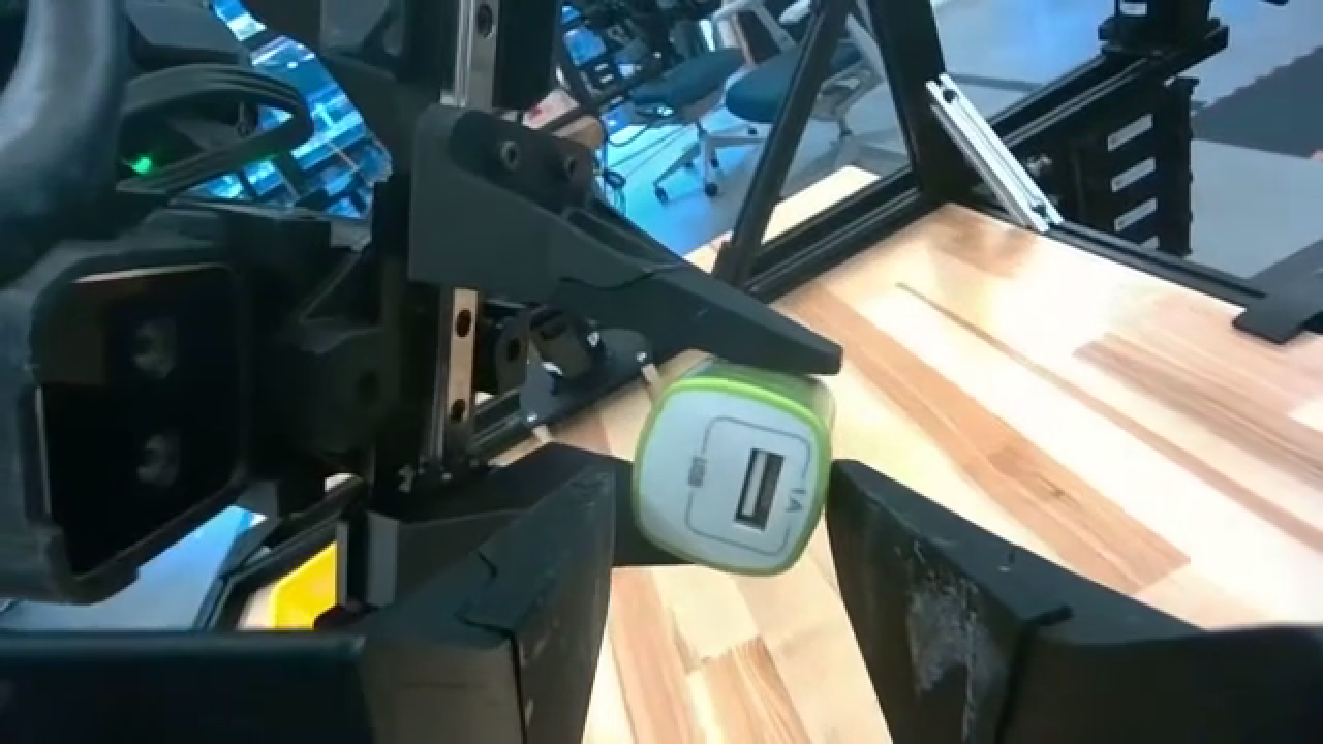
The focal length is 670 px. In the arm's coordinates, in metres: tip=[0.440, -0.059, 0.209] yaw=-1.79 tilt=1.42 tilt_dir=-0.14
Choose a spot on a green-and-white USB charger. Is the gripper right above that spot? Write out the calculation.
Green-and-white USB charger: at (732, 457)
Going straight down, the gripper lands at: (727, 495)
Gap right in the image: about 0.005 m
Gap up in the image: about -0.004 m
Image right, in the arm's axes = (cos(yaw), sin(yaw)) = (cos(-1.79), sin(-1.79)) = (-0.217, -0.976)
Image up, in the arm's axes = (-sin(yaw), cos(yaw)) = (0.976, -0.217)
Move = gap right * image right + gap up * image up = 0.005 * (-0.217, -0.976) + (-0.004) * (0.976, -0.217) = (-0.005, -0.004) m
New position = tip + move = (0.440, -0.059) + (-0.005, -0.004) = (0.435, -0.063) m
Distance to move = sqrt((-0.005)^2 + (-0.004)^2) = 0.006 m
Lined up (within 0.02 m)? 0.006 < 0.02, so yes
